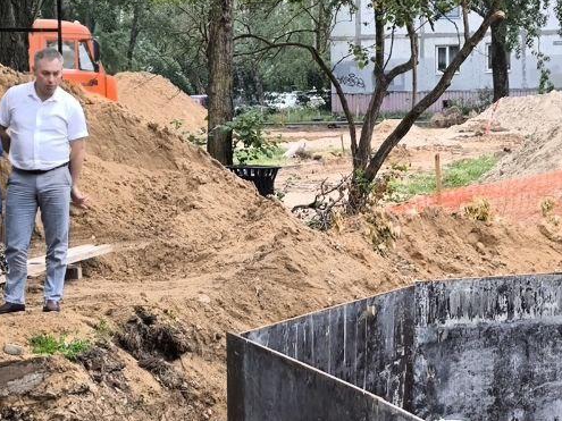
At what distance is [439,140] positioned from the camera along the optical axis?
3519cm

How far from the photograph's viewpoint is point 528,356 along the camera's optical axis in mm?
8216

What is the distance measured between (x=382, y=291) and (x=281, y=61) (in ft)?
163

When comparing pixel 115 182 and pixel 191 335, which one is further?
pixel 115 182

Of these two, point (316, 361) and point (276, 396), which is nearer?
point (276, 396)

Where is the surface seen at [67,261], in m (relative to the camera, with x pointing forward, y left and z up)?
(8.75, 1.42, -0.34)

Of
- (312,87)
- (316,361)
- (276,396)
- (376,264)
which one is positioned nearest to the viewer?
(276,396)

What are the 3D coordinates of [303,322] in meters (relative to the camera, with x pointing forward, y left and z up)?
(6.63, -0.11, -0.56)

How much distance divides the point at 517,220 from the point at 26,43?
6.20 metres

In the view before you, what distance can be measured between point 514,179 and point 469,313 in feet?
41.2

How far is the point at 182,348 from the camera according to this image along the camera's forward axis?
8.56m

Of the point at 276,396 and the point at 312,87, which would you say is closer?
the point at 276,396

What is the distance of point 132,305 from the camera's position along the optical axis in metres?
8.59

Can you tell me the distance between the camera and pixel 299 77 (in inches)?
2530

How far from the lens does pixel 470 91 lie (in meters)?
55.1

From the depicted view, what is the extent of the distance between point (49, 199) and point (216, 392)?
1.63 metres

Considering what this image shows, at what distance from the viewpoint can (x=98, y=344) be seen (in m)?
7.89

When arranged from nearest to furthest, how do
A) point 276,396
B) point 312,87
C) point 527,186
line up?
point 276,396 < point 527,186 < point 312,87

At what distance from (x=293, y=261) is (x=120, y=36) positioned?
1502 inches

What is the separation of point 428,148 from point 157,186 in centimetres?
2183

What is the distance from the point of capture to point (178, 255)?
34.4 feet

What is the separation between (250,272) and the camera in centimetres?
982

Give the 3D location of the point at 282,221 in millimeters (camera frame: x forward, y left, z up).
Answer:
(11168, -8, -96)
